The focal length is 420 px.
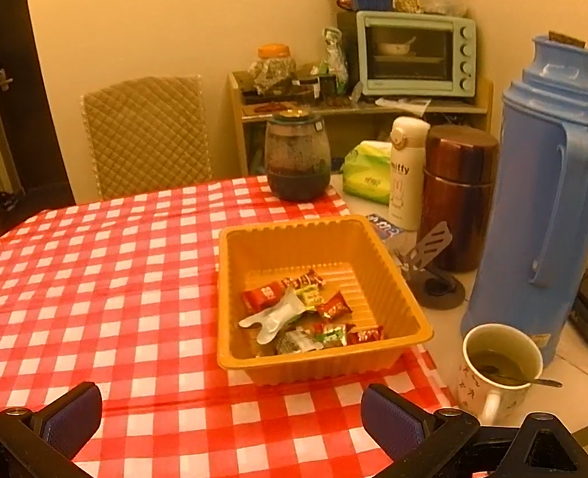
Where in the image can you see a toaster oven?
(413,52)

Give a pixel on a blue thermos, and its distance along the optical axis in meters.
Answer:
(544, 199), 0.339 meters

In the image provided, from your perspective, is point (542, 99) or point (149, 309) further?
point (149, 309)

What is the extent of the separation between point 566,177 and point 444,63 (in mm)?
1269

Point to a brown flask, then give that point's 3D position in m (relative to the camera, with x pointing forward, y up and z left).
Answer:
(456, 193), at (0.553, 0.066, -0.225)

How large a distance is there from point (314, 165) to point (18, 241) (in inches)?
24.68

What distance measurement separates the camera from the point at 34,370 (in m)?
0.444

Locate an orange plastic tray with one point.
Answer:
[233,256]

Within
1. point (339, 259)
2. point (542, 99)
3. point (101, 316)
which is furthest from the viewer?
point (339, 259)

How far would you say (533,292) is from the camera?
380mm

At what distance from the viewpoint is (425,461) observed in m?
0.070

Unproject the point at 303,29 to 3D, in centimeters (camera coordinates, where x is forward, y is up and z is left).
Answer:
(150.5, 81.3, -6.0)

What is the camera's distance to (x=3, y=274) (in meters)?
0.642

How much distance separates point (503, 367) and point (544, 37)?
334 mm

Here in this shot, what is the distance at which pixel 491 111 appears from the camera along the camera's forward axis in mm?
1372

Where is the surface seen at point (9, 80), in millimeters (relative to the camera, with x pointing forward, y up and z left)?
(2656, 1352, 2183)

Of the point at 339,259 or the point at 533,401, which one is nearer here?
the point at 533,401

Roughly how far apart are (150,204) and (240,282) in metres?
0.396

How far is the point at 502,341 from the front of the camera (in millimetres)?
403

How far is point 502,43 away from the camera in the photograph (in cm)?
119.0

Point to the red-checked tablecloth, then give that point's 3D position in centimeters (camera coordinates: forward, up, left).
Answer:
(97, 290), at (59.2, -7.5, 29.7)

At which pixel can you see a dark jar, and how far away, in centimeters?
(297, 155), 77.0 centimeters

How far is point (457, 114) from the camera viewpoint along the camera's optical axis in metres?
1.451
